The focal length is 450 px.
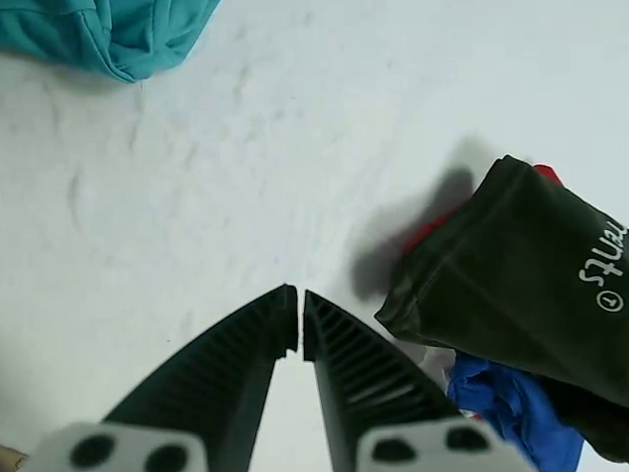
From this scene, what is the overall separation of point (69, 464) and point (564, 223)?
27.9 cm

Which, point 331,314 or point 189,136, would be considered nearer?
point 331,314

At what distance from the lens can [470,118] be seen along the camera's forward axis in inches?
12.86

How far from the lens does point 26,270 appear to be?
237 millimetres

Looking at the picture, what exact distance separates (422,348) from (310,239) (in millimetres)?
111

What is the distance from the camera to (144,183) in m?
0.255

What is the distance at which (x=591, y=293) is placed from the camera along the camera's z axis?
248 mm

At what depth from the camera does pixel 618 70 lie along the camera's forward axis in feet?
1.232

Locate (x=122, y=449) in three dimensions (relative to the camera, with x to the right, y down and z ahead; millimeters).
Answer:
(-30, 34, 72)

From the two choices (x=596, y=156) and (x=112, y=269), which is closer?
(x=112, y=269)

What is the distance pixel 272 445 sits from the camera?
0.278 m

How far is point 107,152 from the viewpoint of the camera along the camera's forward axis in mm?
249

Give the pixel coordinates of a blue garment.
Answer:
(509,397)

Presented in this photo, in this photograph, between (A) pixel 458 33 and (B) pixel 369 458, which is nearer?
(B) pixel 369 458

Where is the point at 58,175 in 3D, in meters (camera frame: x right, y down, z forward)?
(-0.134, -0.031, 0.241)

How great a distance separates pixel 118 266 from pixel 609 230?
0.282m

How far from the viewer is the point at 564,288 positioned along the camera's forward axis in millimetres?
253

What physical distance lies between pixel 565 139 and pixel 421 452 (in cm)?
35.2
